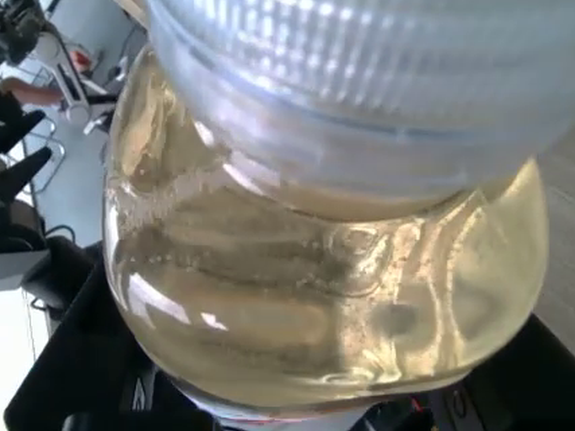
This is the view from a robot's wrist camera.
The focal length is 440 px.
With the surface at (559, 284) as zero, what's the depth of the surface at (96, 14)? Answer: 270.4 centimeters
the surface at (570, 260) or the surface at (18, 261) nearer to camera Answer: The surface at (570, 260)
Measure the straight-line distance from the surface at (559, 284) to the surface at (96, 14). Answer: 349.4 centimeters
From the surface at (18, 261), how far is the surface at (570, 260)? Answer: 60.7 centimeters
